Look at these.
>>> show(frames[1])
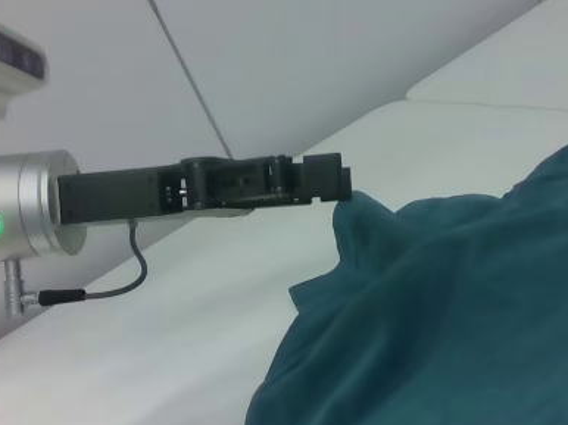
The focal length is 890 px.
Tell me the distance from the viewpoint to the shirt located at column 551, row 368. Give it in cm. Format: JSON {"answer_cm": 40.0}
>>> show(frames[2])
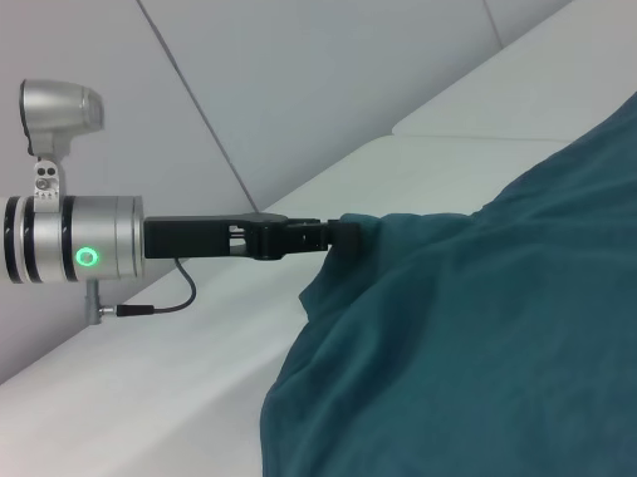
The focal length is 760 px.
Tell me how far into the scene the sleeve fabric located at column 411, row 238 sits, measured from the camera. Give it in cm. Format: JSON {"answer_cm": 57.4}
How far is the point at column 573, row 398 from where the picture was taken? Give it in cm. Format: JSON {"answer_cm": 36.2}
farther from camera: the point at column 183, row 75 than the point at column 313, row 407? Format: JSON {"answer": true}
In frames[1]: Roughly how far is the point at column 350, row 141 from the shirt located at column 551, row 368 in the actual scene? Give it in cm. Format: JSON {"answer_cm": 46.1}
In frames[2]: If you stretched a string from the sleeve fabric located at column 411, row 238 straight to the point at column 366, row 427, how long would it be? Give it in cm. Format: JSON {"answer_cm": 19.3}
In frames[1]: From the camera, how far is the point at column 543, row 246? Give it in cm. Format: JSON {"answer_cm": 49.0}
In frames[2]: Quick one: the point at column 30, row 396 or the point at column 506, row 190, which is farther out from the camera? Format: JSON {"answer": "point at column 30, row 396"}
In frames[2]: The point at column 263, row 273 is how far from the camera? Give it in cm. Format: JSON {"answer_cm": 70.0}
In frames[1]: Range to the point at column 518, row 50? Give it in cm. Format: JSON {"answer_cm": 84.6}
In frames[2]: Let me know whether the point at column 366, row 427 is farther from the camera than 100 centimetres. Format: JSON {"answer": false}
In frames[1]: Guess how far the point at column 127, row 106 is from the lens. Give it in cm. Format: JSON {"answer_cm": 84.0}
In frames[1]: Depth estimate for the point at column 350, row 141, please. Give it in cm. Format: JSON {"answer_cm": 83.7}
